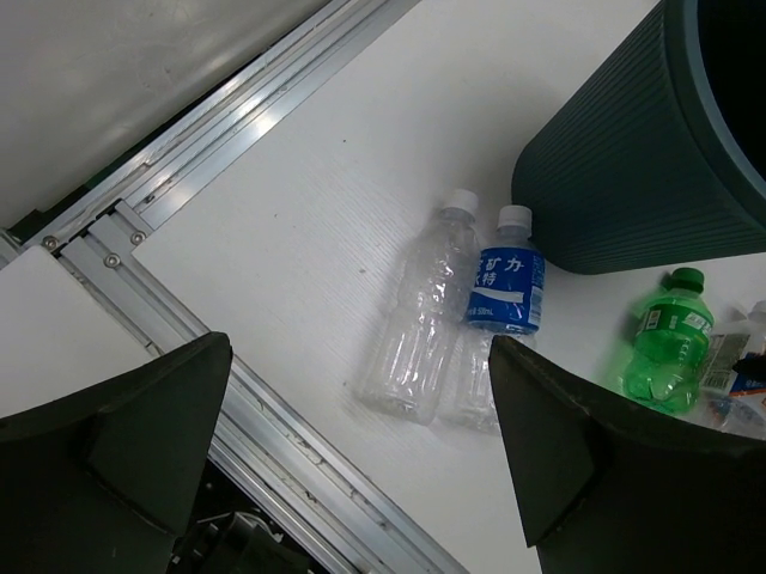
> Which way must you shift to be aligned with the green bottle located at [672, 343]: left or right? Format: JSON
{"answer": "right"}
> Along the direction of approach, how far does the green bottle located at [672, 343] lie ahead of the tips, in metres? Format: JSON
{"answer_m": 0.160}
